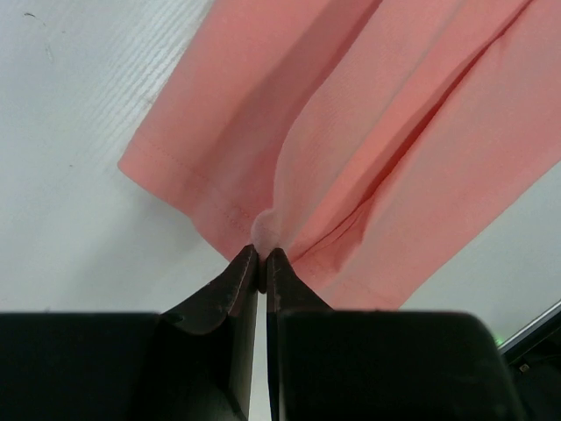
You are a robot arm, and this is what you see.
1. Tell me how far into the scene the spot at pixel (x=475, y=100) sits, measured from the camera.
0.195 m
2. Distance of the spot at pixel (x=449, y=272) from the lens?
0.252 m
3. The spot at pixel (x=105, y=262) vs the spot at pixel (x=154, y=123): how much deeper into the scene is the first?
0.035 m
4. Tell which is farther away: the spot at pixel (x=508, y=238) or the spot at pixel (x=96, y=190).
the spot at pixel (x=508, y=238)
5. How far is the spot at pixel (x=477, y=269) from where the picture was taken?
0.254 m
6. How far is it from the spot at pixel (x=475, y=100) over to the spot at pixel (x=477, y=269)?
0.127 m
